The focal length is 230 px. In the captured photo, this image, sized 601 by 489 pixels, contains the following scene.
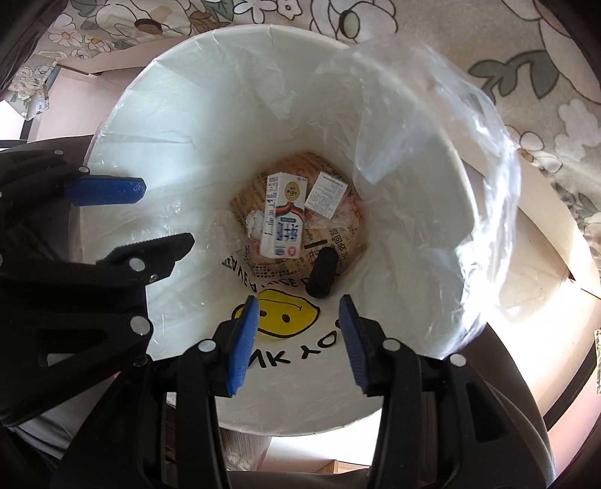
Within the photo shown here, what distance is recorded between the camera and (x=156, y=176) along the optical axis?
6.84 inches

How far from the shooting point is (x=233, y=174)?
0.287 metres

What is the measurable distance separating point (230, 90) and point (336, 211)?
247mm

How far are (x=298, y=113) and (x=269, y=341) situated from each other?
0.682 ft

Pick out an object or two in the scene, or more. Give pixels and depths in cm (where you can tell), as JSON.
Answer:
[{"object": "white bin", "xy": [157, 124], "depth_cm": 13.6}, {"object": "clear plastic liner", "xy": [431, 124]}, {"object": "black rolled-up sock", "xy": [322, 276], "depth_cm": 31.5}, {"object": "white milk carton", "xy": [282, 222], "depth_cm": 32.7}]

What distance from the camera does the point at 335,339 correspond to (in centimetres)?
18.8

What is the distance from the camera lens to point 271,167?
1.128 ft

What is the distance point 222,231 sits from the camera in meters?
0.303

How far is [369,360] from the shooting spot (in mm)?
72

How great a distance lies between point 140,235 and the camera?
0.571ft

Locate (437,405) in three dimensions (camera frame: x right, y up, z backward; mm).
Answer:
(48, -55, -54)

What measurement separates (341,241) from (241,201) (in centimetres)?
17.0

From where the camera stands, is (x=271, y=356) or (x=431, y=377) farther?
(x=271, y=356)

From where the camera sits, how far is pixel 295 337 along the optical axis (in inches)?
8.88

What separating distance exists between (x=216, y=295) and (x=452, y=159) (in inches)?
9.86

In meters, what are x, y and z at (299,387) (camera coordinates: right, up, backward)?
(0.001, -0.106, -0.150)

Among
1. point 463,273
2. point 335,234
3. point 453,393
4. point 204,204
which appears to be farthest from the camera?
point 335,234

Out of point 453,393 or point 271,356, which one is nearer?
point 453,393
